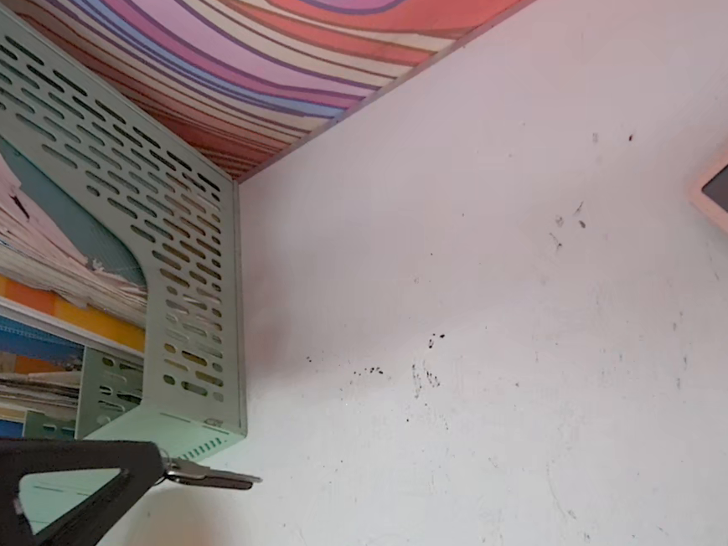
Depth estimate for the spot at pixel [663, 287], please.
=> Approx. 11.4 inches.
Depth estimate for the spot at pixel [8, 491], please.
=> Approx. 8.7 inches.
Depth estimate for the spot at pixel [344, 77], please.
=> Approx. 21.1 inches.
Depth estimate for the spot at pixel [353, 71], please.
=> Approx. 20.9 inches.
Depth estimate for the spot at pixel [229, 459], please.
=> Approx. 17.5 inches.
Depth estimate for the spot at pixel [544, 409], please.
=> Approx. 11.9 inches.
